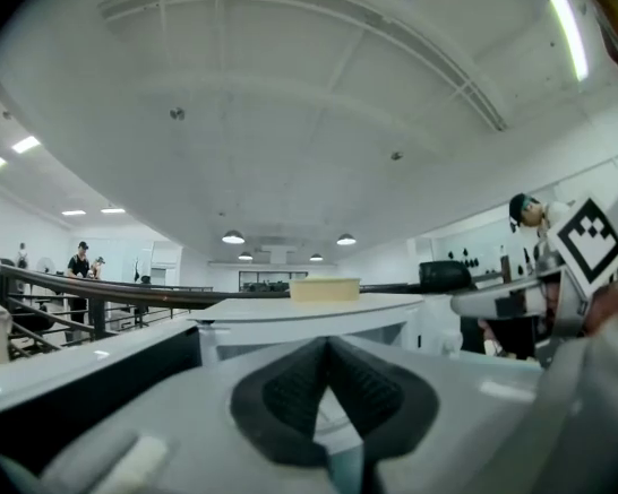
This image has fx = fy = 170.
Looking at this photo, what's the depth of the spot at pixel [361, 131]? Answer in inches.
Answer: 97.3
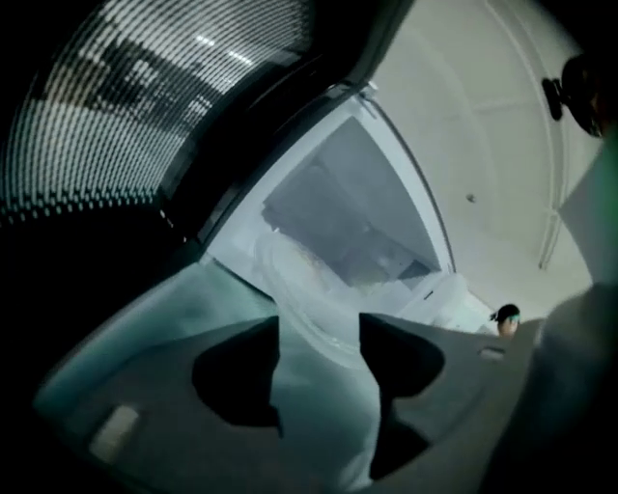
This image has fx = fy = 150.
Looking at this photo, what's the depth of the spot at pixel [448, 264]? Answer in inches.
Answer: 7.7
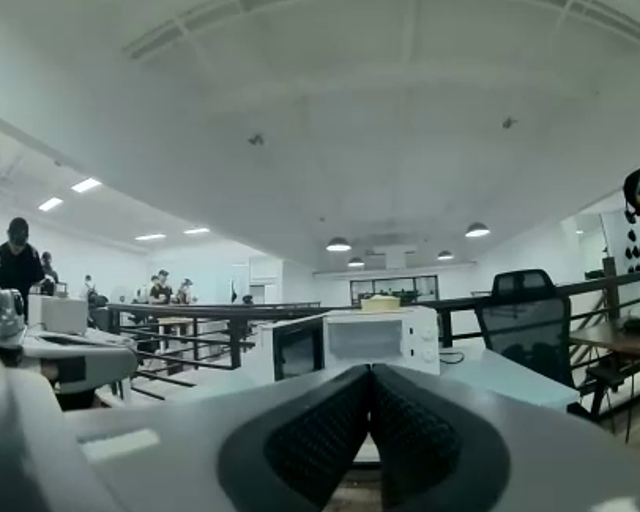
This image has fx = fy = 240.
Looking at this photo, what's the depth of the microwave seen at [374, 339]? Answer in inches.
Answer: 40.2
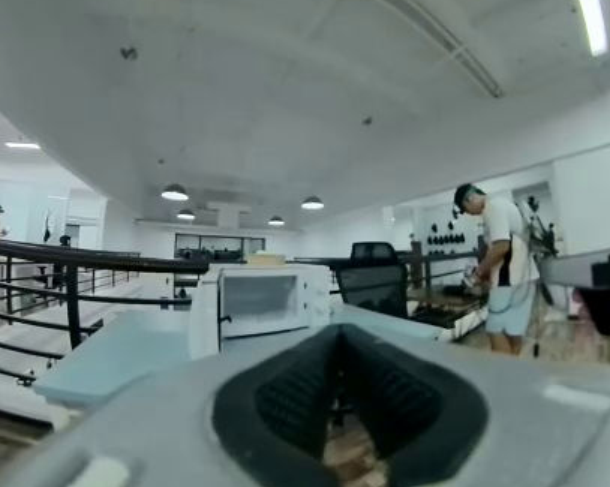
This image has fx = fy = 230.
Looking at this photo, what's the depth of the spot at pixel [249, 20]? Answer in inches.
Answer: 69.1
